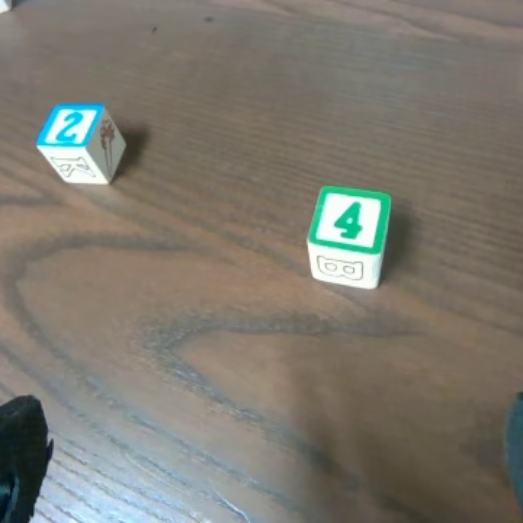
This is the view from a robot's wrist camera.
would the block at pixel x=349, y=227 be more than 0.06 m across nope
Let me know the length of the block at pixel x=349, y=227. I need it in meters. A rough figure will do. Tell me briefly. Tip to tip, the block at pixel x=349, y=227 measures about 0.04 m.
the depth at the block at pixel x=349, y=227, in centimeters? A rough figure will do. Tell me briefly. The depth of the block at pixel x=349, y=227 is 19 cm.
